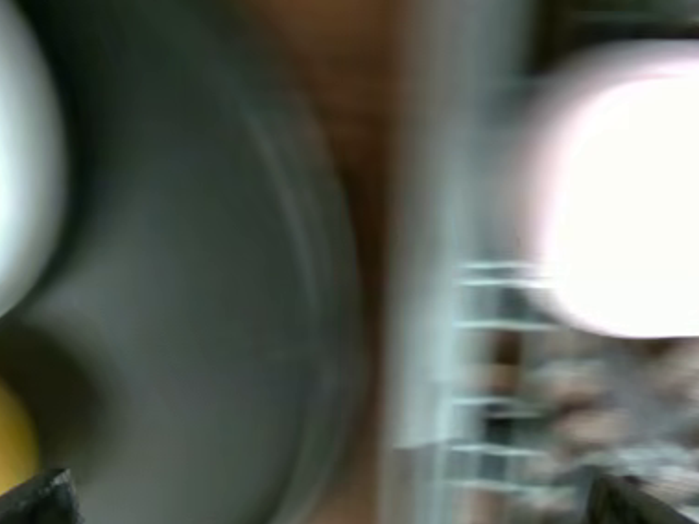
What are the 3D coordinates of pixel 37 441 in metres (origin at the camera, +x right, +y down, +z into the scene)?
(-0.164, 0.094, 0.304)

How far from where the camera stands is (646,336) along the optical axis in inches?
8.52

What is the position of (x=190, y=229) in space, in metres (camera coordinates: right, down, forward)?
(-0.069, -0.014, 0.257)

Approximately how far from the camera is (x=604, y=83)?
0.20 meters

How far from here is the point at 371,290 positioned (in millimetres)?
246

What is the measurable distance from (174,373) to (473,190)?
0.16m

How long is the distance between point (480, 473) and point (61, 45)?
0.817ft

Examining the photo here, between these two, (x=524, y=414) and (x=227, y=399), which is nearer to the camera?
(x=524, y=414)

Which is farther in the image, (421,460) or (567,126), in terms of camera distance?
(421,460)

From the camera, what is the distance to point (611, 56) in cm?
19.9

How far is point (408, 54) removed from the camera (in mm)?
224

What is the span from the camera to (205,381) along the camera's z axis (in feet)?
0.90

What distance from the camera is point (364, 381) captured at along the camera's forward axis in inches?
10.03

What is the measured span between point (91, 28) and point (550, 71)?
181 mm

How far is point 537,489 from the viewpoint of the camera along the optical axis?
239 millimetres

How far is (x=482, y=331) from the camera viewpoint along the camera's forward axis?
0.23 metres

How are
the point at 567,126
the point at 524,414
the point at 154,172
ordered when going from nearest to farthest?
1. the point at 567,126
2. the point at 524,414
3. the point at 154,172

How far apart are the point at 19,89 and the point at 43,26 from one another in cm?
2.8

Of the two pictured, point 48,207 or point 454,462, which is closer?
point 454,462

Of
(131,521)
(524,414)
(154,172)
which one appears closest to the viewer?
(524,414)

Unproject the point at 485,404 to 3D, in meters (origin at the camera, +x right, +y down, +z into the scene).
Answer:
(0.054, 0.057, 0.238)

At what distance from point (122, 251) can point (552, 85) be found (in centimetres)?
18.9
